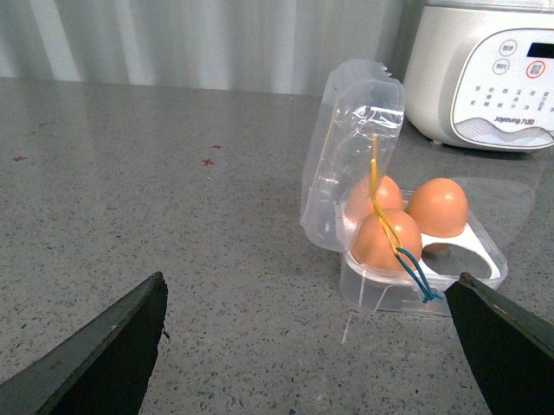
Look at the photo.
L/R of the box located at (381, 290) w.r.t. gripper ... right
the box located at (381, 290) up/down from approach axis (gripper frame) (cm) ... down: 7.6
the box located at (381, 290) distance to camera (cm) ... 20.9
